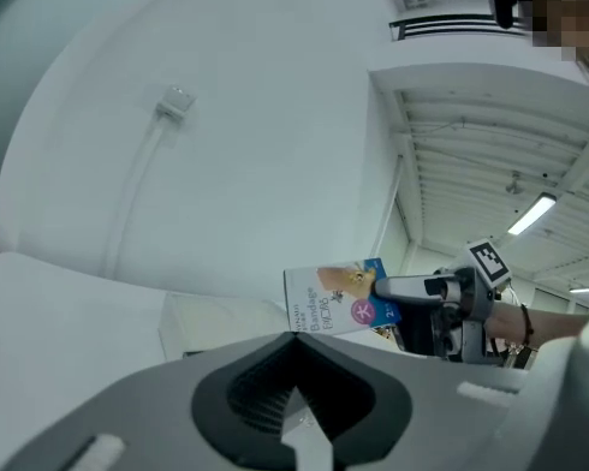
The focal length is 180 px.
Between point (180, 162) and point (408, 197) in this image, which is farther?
point (408, 197)

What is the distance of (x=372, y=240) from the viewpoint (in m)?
1.781

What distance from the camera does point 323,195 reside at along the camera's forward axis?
985 mm

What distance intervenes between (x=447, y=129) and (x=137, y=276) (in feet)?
8.503

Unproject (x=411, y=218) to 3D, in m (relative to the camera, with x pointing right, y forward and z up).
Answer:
(2.500, 3.495, 0.389)

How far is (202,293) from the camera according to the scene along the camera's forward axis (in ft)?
1.938

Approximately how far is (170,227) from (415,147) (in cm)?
262.0

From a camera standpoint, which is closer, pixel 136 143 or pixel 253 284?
pixel 136 143

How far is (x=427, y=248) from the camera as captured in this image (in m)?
4.531

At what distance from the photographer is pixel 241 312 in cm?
32.7

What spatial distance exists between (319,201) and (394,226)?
2878 mm

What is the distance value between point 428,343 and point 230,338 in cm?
28.0

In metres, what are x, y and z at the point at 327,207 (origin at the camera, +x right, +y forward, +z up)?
(0.191, 1.039, 0.165)

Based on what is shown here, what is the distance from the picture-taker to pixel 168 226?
1.552 ft

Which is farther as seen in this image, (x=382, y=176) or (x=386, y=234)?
(x=386, y=234)

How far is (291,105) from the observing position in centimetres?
68.1

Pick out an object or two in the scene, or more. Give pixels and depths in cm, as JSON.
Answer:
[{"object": "carton", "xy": [341, 296], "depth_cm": 21.2}, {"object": "open box", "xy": [221, 322], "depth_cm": 26.9}]

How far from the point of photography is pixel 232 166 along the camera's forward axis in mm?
577
